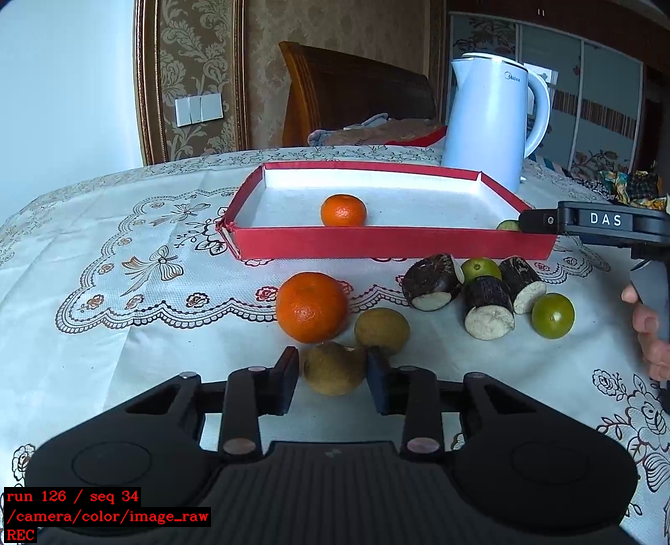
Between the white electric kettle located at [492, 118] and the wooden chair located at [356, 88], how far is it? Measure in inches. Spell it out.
Forty-nine inches
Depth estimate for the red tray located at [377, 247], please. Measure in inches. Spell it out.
Ten inches
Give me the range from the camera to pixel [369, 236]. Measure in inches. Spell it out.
Ten inches
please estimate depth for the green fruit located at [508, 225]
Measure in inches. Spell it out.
Eleven inches
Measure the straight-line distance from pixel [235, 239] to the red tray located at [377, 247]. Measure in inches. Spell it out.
Five inches
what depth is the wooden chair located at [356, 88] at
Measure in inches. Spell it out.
Fifty-six inches
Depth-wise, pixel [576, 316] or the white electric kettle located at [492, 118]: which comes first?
Pixel [576, 316]
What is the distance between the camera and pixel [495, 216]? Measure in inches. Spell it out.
Fourteen inches
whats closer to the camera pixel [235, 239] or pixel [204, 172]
Pixel [235, 239]
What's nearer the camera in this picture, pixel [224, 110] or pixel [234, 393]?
Pixel [234, 393]
